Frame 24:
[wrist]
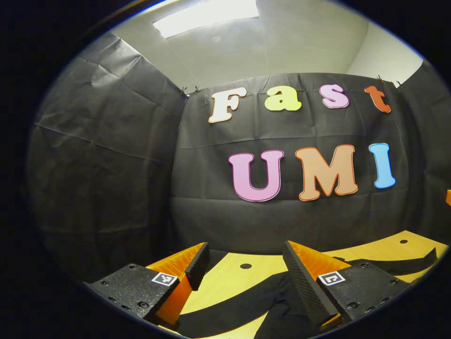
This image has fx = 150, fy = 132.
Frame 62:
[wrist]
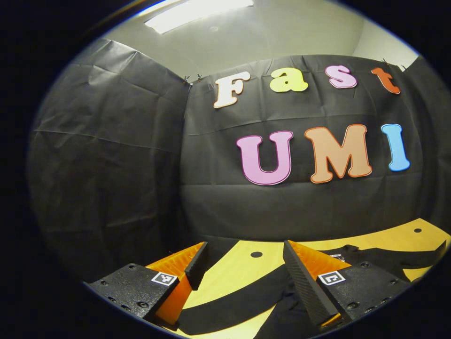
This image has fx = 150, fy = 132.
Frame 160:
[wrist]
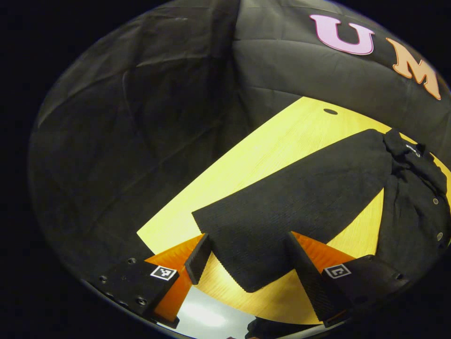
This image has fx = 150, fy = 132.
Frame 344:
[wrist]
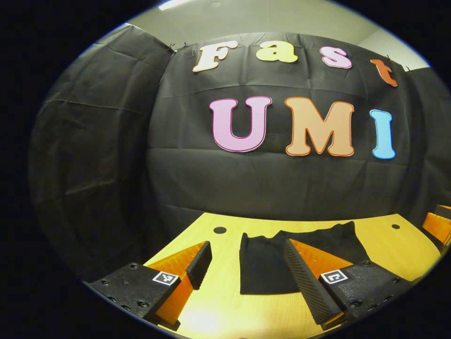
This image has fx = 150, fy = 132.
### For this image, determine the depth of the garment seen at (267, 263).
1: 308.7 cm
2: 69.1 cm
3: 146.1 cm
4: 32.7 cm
4

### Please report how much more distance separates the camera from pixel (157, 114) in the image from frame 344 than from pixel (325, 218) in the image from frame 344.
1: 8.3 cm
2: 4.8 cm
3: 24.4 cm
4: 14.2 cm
3

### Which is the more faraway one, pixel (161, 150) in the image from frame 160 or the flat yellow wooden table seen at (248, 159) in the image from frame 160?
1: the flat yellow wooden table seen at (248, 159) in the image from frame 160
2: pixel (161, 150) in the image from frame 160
2

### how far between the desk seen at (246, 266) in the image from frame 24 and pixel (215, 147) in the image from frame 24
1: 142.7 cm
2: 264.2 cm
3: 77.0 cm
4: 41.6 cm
3

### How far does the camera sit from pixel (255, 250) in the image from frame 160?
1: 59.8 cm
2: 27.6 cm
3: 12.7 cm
3

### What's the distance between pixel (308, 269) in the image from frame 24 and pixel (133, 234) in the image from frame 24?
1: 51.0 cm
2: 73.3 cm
2

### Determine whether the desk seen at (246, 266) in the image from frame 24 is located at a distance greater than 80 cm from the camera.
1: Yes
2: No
2

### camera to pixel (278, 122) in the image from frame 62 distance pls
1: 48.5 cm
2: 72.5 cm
2

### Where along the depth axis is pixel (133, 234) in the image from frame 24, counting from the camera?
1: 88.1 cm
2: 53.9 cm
2

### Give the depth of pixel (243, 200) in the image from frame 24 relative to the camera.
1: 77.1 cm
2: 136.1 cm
1

